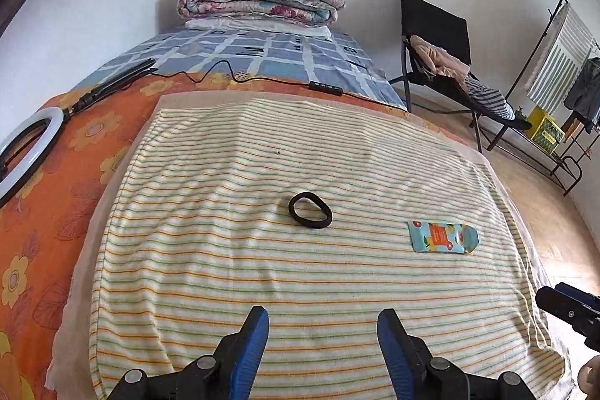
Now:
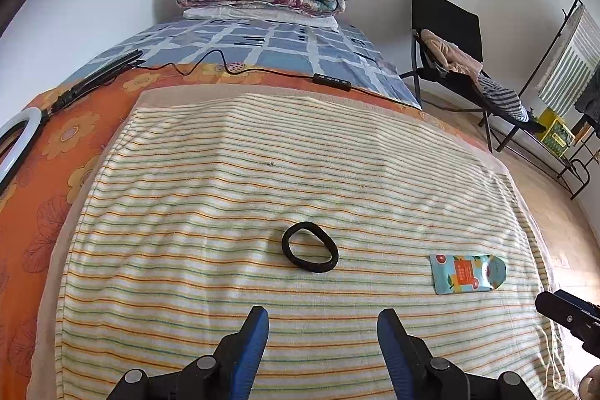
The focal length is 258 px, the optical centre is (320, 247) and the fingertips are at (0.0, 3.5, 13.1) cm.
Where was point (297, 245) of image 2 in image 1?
[300, 209]
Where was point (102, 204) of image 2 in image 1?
[138, 182]
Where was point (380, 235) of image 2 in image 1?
[366, 205]
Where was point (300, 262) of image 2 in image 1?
[303, 220]
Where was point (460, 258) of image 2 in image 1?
[435, 225]
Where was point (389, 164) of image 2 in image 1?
[374, 153]
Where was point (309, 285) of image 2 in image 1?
[310, 237]
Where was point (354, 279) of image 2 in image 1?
[345, 235]
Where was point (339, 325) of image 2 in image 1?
[335, 267]
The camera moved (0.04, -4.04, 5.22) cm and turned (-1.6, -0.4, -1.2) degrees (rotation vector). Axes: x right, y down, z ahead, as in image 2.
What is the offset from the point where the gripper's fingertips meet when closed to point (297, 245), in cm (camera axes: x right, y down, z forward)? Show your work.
Match in image 1: (300, 209)
Lens distortion: small
Corrected for the turn = (300, 209) rotated by (1.6, 0.4, 1.2) degrees = (303, 201)
Shift in y = 201 - 245 = -44 px
Pixels from centre = 201 - 247 = -46 px
Depth = (focal length × move down - pixels from centre × move ahead) / shift = (258 × (-4.04) - (-46) × 5.22) / (-44) = (-1042.32 - (-240.12)) / (-44) = -802.2 / (-44) = 18.2 cm
Right of the camera = (x - centre x) × depth / focal length = (297 - 320) × 18.2 / 258 = -1.6 cm
Down from the camera = (y - centre y) × depth / focal length = (245 - 247) × 18.2 / 258 = -0.1 cm
From the fingertips = (right, down, depth) - fingertips = (-1.6, -0.1, 18.2) - (0.0, 3.5, 13.1) = (-1.6, -3.6, 5.1) cm
If I closed now, would that point be between the fingertips? no
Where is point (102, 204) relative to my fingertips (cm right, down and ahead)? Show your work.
Match in image 1: (138, 182)
Lens distortion: too large to triangulate
Depth by eye ≈ 15.6 cm
Right of the camera ≈ -18.3 cm
Down from the camera ≈ -3.6 cm
From the fingertips = (right, down, depth) - fingertips = (-18.3, -3.6, 15.6) - (0.0, 3.5, 13.1) = (-18.3, -7.1, 2.5) cm
If I closed now, would that point be between the fingertips? no
